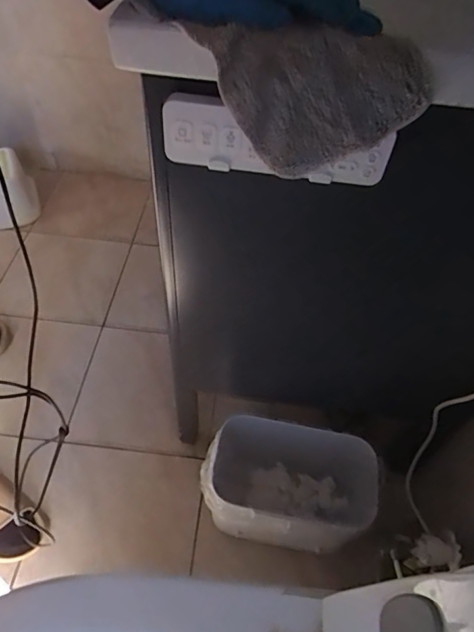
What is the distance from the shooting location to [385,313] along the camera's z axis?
654 millimetres

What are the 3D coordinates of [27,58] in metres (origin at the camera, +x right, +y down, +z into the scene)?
(-0.587, -0.724, 1.277)

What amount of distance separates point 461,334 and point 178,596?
0.459 meters

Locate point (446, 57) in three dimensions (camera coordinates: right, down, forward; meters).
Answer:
(0.158, -0.196, 0.344)

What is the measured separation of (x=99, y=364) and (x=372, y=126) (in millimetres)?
851

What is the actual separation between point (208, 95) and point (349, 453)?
61.0cm

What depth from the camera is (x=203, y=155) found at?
1.282 feet

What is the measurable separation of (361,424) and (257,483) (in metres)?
0.221

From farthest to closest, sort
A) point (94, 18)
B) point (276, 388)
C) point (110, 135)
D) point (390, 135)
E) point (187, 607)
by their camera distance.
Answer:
point (110, 135), point (94, 18), point (276, 388), point (187, 607), point (390, 135)

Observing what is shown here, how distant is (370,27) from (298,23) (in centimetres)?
5.0

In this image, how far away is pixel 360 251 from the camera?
22.59 inches

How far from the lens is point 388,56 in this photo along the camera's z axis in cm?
32.3

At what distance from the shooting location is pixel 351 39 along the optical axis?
31.6 centimetres

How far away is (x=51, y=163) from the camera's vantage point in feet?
4.562

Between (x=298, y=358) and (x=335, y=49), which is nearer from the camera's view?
(x=335, y=49)

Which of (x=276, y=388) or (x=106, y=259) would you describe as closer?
(x=276, y=388)

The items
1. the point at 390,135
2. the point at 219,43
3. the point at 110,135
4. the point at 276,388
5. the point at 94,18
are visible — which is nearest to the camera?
the point at 219,43

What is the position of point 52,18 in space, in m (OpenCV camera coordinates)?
(-0.477, -0.771, 1.179)

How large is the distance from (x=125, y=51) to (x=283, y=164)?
5.69 inches

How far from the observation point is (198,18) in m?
0.314

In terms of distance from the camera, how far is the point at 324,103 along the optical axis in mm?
343

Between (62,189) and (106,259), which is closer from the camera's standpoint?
(106,259)

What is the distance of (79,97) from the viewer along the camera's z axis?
1.300 metres
